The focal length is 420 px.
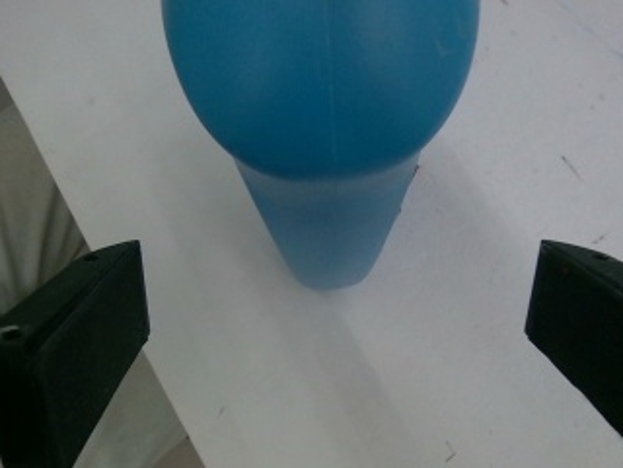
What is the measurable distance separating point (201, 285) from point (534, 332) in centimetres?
16.2

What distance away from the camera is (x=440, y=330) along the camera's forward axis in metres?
0.208

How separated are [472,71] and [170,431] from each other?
33.3 cm

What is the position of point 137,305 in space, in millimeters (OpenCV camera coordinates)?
(-38, 16, 91)

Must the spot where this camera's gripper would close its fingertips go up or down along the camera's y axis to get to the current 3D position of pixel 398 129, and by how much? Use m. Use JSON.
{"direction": "up", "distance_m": 0.022}

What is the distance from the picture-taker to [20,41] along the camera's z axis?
25.8 cm

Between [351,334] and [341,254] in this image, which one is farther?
[351,334]

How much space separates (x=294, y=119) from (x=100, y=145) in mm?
215

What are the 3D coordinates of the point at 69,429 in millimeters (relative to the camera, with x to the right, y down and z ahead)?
(-38, 31, 65)

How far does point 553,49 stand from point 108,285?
26.3 centimetres

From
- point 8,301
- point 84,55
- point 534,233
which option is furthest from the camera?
point 8,301

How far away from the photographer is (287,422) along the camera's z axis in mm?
201

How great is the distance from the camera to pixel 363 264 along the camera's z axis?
0.510 feet

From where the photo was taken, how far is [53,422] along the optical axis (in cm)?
6.1

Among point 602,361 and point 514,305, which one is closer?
point 602,361

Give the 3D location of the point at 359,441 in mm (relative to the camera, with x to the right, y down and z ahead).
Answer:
(22, 97, 198)

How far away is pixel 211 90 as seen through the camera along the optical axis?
66 millimetres

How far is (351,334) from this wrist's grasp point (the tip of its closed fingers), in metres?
0.107

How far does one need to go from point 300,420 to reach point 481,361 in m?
0.091

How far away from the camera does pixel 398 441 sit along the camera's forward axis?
0.197 meters

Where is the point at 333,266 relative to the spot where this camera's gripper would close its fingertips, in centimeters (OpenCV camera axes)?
(0.2, 0.4, 3.0)

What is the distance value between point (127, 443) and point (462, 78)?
0.354m

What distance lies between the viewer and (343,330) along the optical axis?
0.689ft

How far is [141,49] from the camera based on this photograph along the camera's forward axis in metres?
0.252

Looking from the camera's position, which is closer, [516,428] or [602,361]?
[602,361]

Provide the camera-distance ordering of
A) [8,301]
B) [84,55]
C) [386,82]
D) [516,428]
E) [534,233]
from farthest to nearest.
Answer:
[8,301], [84,55], [534,233], [516,428], [386,82]

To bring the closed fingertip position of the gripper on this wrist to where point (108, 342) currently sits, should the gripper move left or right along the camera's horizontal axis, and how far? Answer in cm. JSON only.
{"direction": "left", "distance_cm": 4.3}
